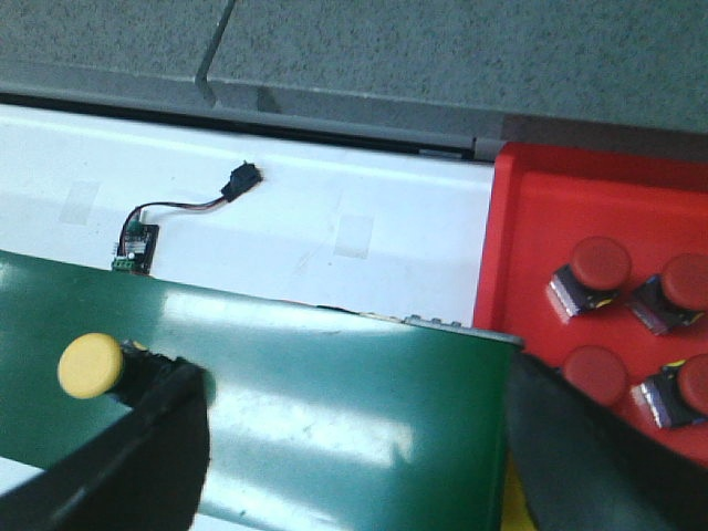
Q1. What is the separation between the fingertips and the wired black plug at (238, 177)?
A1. ~0.420 meters

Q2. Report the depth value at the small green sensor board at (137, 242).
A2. ~0.503 meters

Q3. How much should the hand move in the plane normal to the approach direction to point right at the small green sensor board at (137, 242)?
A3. 0.201 meters left, then 0.097 meters down

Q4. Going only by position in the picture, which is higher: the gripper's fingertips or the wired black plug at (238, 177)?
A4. the wired black plug at (238, 177)

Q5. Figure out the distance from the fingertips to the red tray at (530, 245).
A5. ~0.368 meters

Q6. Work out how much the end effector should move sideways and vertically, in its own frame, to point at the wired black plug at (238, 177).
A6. 0.110 meters left, then 0.042 meters down

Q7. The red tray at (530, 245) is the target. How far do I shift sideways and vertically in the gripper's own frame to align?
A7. 0.144 meters right, then 0.082 meters down

